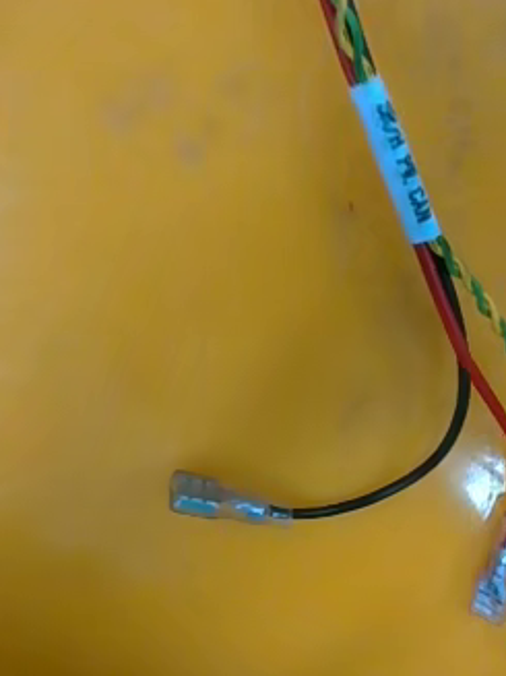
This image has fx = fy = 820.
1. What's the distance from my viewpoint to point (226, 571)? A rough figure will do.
Looks like 6 in.
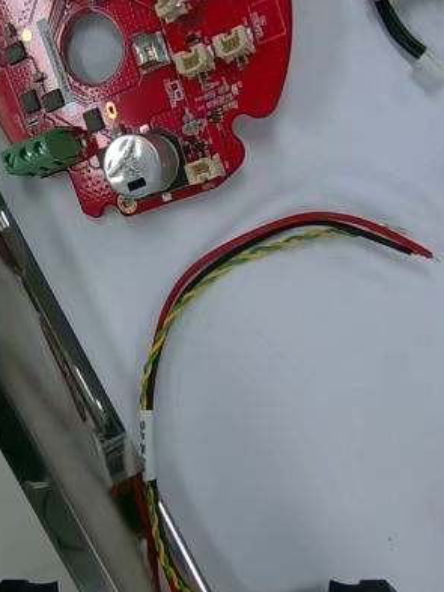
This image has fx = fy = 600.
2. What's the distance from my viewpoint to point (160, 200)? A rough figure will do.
Looks like 7 in.
